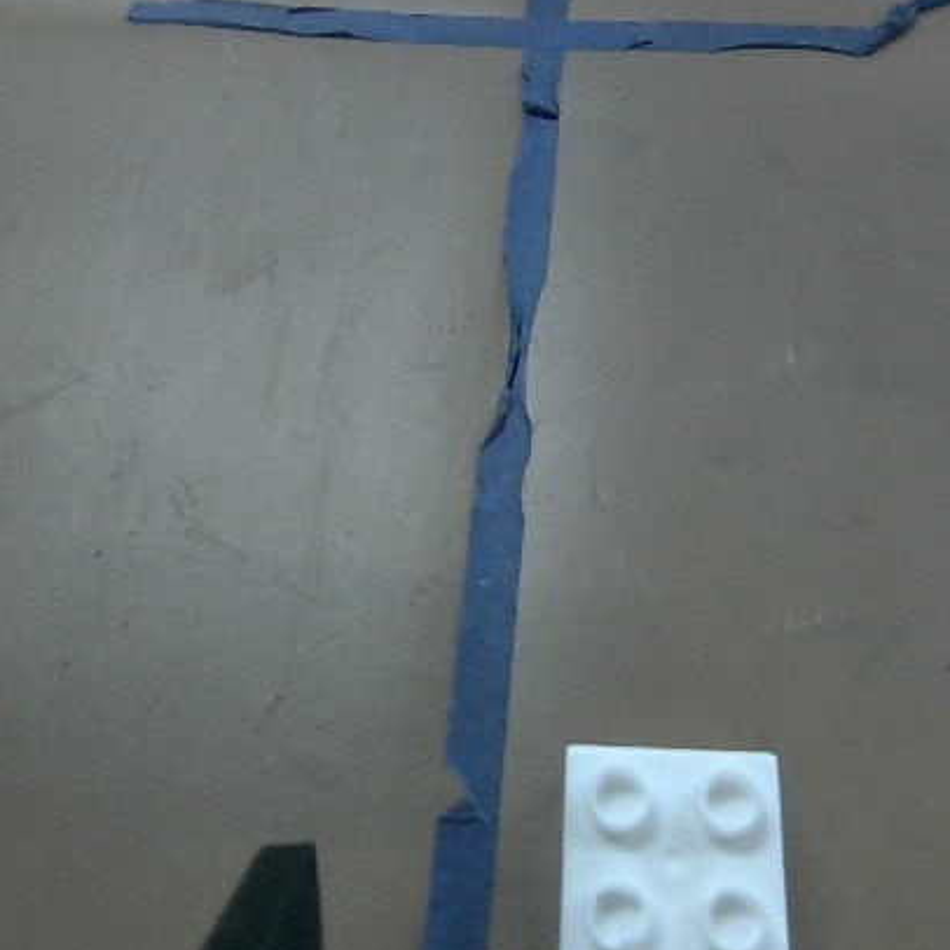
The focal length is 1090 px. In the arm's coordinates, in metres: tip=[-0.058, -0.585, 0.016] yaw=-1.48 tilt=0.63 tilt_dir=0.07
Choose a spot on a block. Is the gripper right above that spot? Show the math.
Block: at (670, 895)
Going straight down, the gripper lands at: (644, 866)
Error right in the picture ≈ 0.003 m
Error up in the picture ≈ -0.005 m
Picture right, in the arm's axes = (cos(yaw), sin(yaw)) = (cos(-1.48), sin(-1.48)) = (0.091, -0.996)
Picture up, in the arm's axes = (-sin(yaw), cos(yaw)) = (0.996, 0.091)
Move = error right × picture right + error up × picture up = 0.003 × (0.091, -0.996) + (-0.005) × (0.996, 0.091) = (-0.005, -0.003) m
New position = tip + move = (-0.058, -0.585) + (-0.005, -0.003) = (-0.063, -0.588) m
Length of the move = √((-0.005)² + (-0.003)²) = 0.006 m
Lined up (within 0.02 m)? 0.006 < 0.02, so yes
